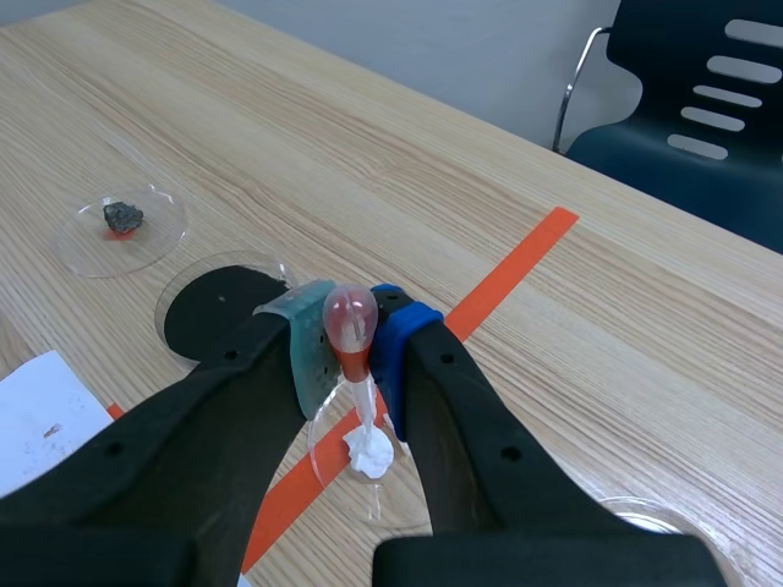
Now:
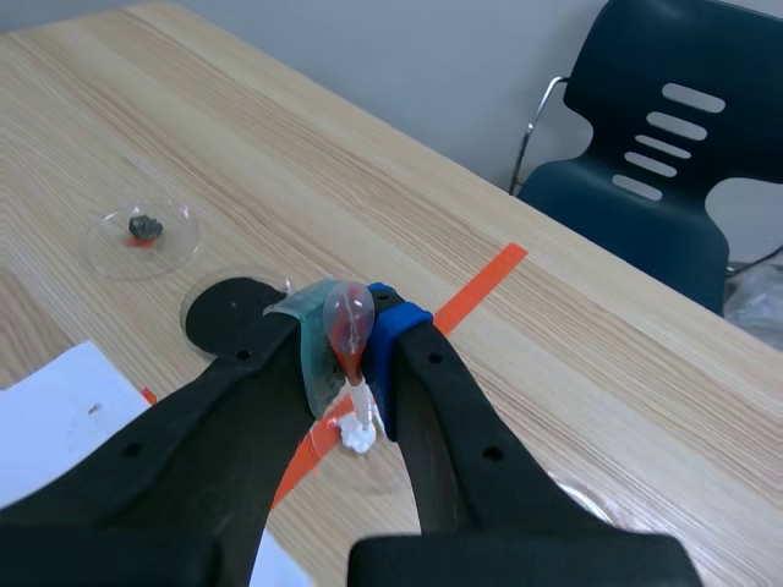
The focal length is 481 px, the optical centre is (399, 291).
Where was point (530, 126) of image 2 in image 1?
[569, 88]
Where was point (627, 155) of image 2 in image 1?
[684, 112]
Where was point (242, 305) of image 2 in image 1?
[231, 298]
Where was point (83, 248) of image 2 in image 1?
[56, 244]
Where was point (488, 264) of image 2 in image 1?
[530, 233]
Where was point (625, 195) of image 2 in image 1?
[684, 156]
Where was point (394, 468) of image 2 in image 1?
[418, 497]
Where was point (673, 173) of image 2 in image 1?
[740, 126]
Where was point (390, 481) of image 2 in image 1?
[416, 515]
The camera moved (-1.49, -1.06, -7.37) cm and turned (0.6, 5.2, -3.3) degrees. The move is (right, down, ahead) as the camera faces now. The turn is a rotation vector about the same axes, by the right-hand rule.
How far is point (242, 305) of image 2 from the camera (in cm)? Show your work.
In image 1: (231, 298)
Lens distortion: small
Corrected for the turn = (231, 298) rotated by (-0.6, -5.2, 3.3) degrees = (180, 292)
Parallax in x = 180 - 242 = -62 px
Pixels from centre = 180 - 399 = -219 px
Depth = (focal length × move right - pixels from centre × move ahead) / parallax = (481 × (-1.49) - (-219) × (-7.37)) / (-62) = (-716.69 - 1614.03) / (-62) = -2330.72 / (-62) = 37.6 cm
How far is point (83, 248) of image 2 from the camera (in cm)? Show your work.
In image 1: (56, 244)
Lens distortion: small
Corrected for the turn = (56, 244) rotated by (-0.6, -5.2, 3.3) degrees = (-11, 223)
Parallax in x = -11 - 83 = -94 px
Pixels from centre = -11 - 399 = -410 px
Depth = (focal length × move right - pixels from centre × move ahead) / parallax = (481 × (-1.49) - (-410) × (-7.37)) / (-94) = (-716.69 - 3021.7) / (-94) = -3738.39 / (-94) = 39.8 cm
